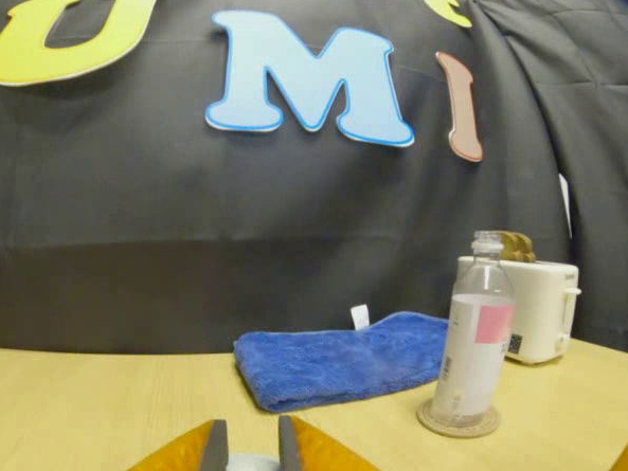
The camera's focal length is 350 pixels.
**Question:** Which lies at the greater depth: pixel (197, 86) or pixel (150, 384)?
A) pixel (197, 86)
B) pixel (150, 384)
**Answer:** A

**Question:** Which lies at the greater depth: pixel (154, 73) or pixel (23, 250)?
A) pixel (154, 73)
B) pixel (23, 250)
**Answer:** A

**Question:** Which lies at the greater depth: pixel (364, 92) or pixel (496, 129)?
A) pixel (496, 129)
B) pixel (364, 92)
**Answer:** A

